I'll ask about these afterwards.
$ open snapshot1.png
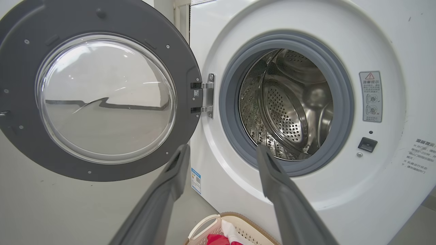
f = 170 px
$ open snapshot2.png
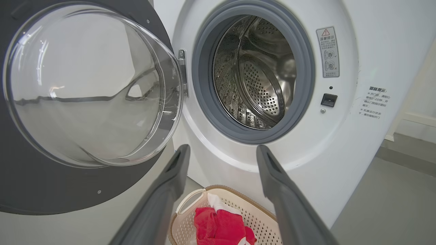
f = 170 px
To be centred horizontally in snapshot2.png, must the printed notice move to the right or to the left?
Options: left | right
left

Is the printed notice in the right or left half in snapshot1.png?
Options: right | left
right

